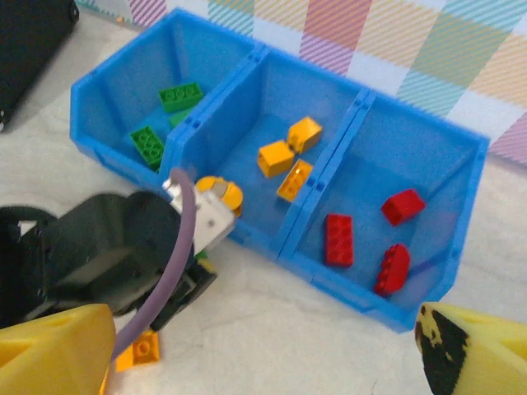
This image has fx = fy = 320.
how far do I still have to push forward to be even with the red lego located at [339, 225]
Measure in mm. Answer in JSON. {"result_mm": 284}
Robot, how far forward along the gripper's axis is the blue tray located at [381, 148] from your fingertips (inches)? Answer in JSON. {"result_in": 14.7}
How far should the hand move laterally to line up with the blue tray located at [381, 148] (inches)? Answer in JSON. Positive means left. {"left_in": -6.7}
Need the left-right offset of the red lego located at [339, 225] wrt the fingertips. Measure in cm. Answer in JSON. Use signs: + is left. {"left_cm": -9.8}
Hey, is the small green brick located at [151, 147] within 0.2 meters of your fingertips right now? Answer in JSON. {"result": false}
